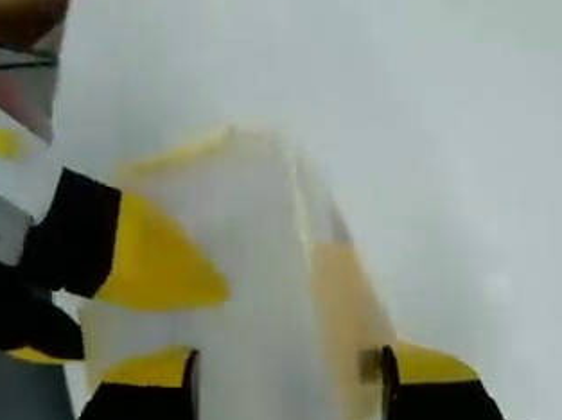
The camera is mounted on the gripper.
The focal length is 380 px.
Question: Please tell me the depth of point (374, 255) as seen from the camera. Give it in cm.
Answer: 19.4

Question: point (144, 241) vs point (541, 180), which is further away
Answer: point (541, 180)

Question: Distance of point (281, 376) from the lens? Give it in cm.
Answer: 19.3

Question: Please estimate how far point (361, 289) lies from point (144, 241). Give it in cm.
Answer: 13.2

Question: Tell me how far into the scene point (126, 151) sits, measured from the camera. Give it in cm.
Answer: 27.3

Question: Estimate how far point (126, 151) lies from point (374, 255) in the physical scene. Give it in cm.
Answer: 19.7

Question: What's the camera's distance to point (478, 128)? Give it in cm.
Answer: 19.0

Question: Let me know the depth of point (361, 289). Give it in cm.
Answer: 19.2

